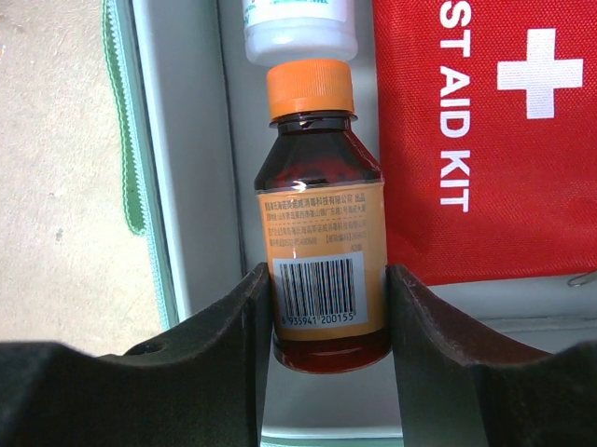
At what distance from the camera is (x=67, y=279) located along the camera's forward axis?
0.239m

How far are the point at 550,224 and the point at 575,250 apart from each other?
1.8 cm

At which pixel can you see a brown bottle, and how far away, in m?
[321,214], 0.118 m

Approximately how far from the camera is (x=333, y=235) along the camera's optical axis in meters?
0.119

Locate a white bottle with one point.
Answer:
(299, 28)

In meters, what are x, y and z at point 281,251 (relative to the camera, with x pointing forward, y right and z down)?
(0.125, -0.005, 0.009)

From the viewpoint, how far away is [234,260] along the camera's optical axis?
19.2cm

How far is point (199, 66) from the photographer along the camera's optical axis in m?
0.159

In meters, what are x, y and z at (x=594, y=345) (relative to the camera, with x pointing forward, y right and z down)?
(0.033, 0.027, 0.011)

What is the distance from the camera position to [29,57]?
0.704 ft

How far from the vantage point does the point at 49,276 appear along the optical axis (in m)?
0.239

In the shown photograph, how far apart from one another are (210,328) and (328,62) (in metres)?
0.083

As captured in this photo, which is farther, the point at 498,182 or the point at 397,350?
the point at 498,182

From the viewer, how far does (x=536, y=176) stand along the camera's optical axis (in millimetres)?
169

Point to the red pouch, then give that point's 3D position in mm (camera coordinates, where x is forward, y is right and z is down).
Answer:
[531, 140], at (166, 101, -36)

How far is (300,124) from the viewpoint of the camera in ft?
0.407

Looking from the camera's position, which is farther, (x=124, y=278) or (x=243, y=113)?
(x=124, y=278)

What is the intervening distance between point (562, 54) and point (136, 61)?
163 millimetres

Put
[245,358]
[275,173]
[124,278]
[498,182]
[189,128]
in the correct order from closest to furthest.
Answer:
[245,358] → [275,173] → [189,128] → [498,182] → [124,278]

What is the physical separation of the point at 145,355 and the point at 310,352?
6.2 centimetres
